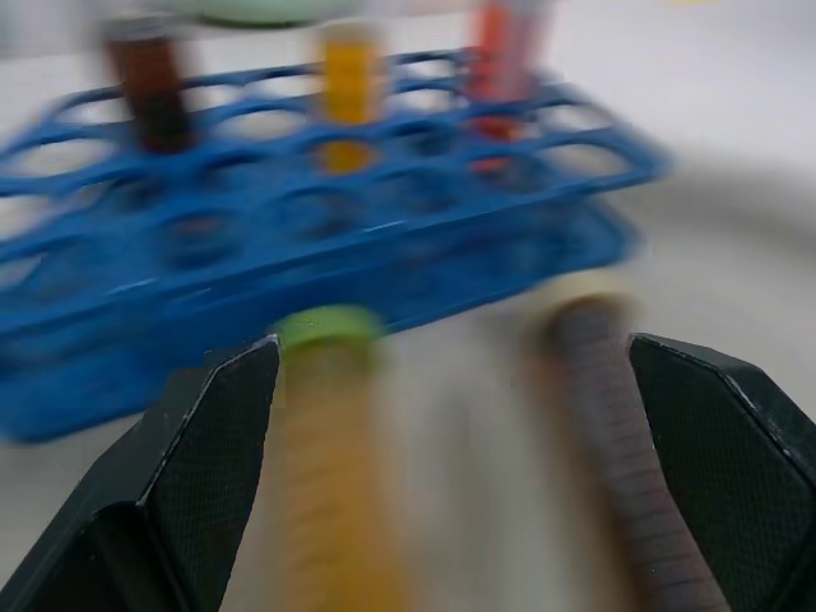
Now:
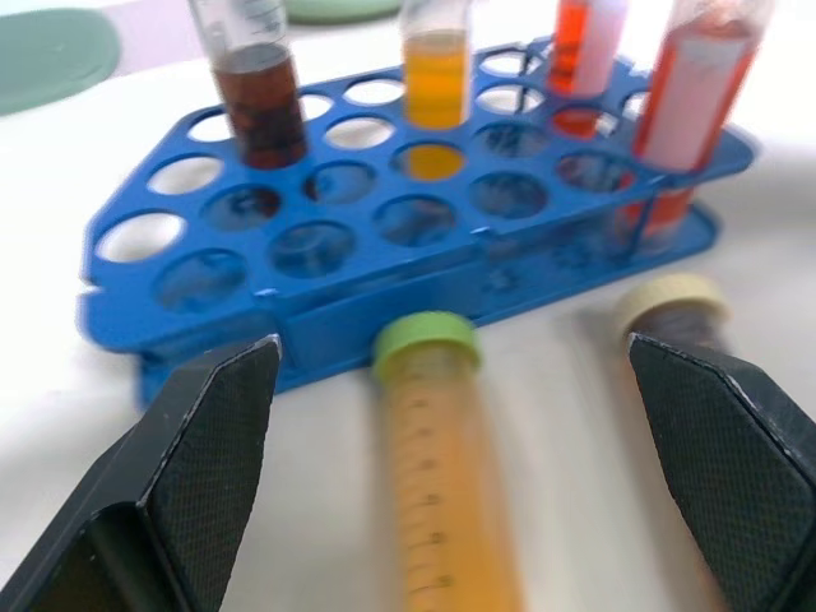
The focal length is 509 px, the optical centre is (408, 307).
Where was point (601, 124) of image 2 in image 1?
[521, 130]
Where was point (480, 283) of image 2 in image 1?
[390, 284]
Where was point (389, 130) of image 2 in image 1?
[296, 124]
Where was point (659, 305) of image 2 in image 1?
[577, 305]
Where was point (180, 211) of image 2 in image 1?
[44, 192]
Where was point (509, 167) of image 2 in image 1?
[425, 165]
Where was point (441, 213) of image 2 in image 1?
[350, 209]
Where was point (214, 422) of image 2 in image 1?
on the gripper
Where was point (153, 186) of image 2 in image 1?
[18, 170]
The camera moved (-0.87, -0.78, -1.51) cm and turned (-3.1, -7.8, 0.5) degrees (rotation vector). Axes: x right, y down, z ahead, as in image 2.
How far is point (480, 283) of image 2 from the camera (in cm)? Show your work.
Same point in image 1: (390, 284)
Lens distortion: small
Without the rotation = (390, 284) rotated by (3.1, 7.8, -0.5) degrees = (459, 256)
Parallax in y = 256 - 283 = -27 px
Pixels from centre = 256 - 307 = -51 px
Depth = (focal length × move down - pixels from centre × move ahead) / parallax = (509 × (-0.78) - (-51) × (-1.51)) / (-27) = (-397.02 - 77.01) / (-27) = -474.03 / (-27) = 17.6 cm
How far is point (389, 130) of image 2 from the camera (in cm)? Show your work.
Same point in image 1: (296, 124)
Lens distortion: small
Without the rotation = (296, 124) rotated by (3.1, 7.8, -0.5) degrees = (364, 97)
Parallax in y = 97 - 130 = -33 px
Pixels from centre = 97 - 307 = -210 px
Depth = (focal length × move down - pixels from centre × move ahead) / parallax = (509 × (-0.78) - (-210) × (-1.51)) / (-33) = (-397.02 - 317.1) / (-33) = -714.12 / (-33) = 21.6 cm
